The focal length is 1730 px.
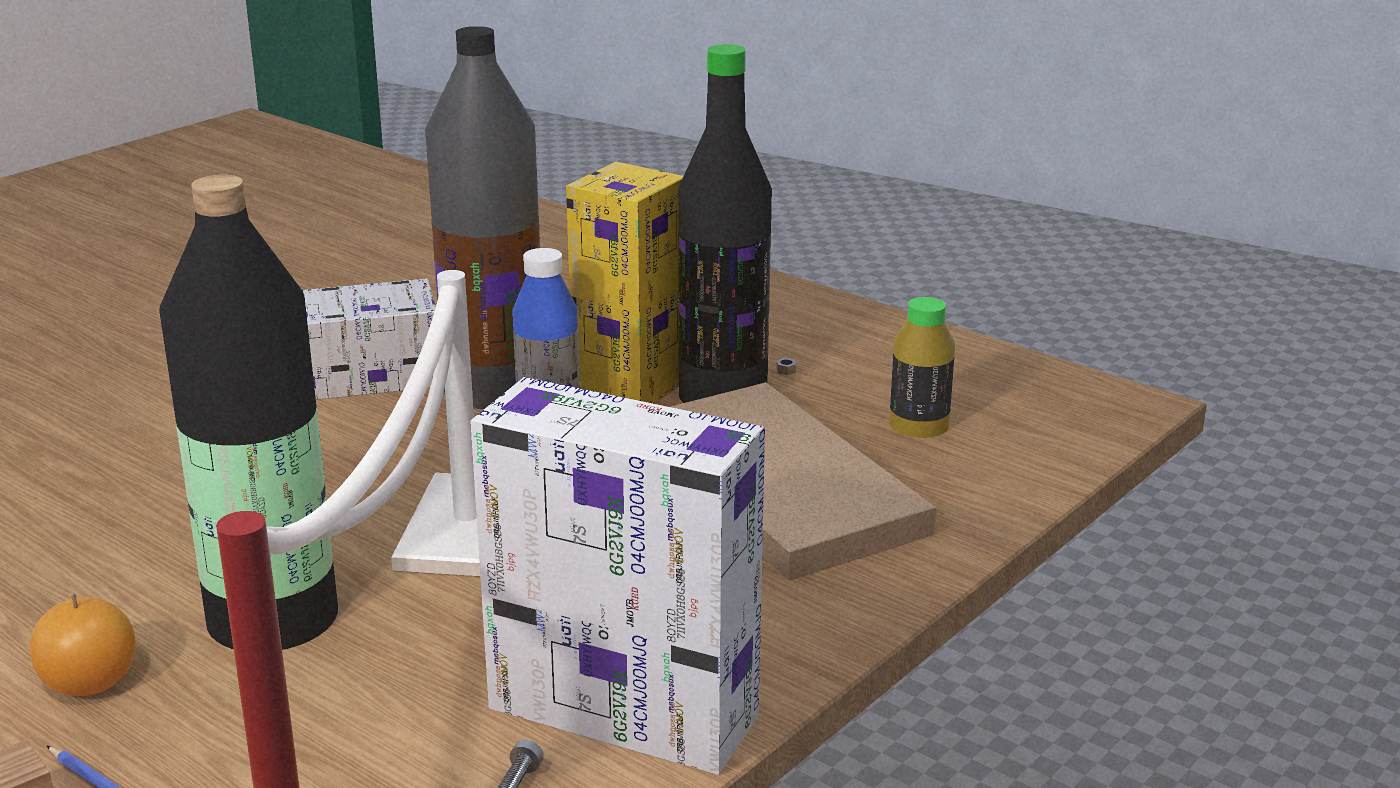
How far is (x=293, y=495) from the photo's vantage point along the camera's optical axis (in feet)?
3.624

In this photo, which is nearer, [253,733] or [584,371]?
[253,733]

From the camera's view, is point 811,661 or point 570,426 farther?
point 811,661

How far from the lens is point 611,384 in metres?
1.458

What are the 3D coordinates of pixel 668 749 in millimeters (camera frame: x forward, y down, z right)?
(1038, 213, -19)

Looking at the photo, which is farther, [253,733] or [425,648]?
[425,648]

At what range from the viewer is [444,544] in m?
1.236

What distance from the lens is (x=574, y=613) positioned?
3.362 feet

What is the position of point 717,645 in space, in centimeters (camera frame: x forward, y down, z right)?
(98.9, 14.4, 1.0)

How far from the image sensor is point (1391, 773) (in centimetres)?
227.6

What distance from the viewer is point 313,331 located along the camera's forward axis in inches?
56.89

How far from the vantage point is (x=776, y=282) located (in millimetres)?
1705

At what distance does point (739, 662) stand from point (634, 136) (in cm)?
372.7

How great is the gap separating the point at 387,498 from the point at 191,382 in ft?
0.466

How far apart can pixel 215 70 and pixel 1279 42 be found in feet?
8.127

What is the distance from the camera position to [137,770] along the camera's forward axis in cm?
103.4

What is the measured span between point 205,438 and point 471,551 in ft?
0.745
